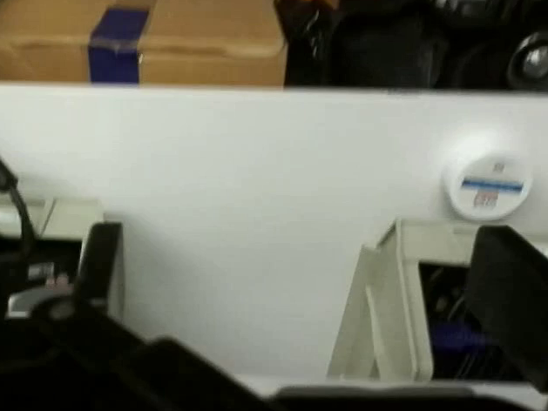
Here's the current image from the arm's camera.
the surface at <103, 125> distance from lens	53.4 centimetres.
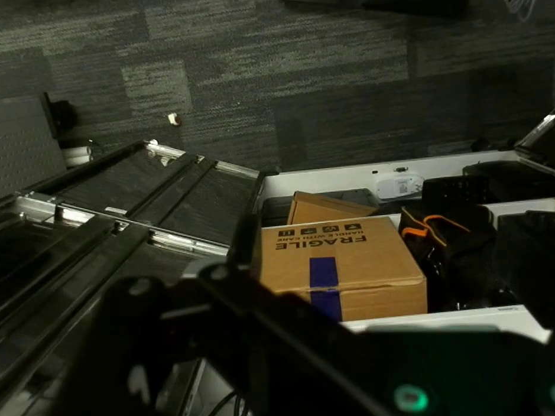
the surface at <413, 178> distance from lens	142.4 centimetres.
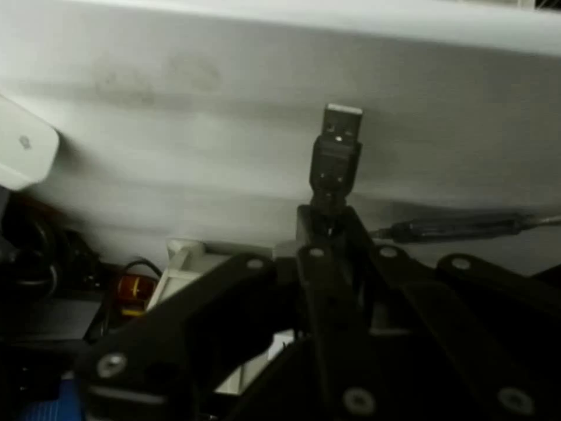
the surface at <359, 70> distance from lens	13.6 centimetres.
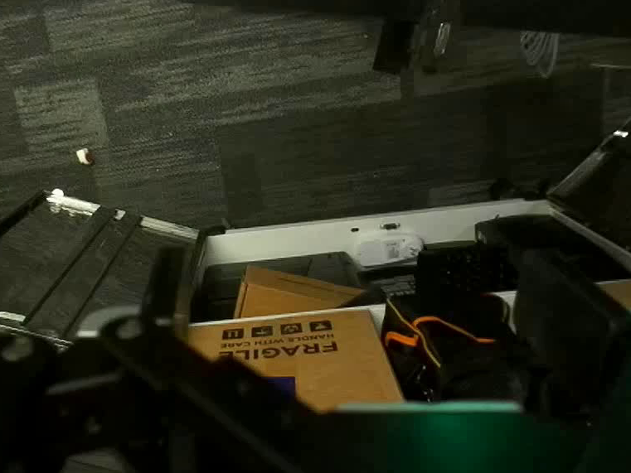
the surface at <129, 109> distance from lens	153.3 centimetres.
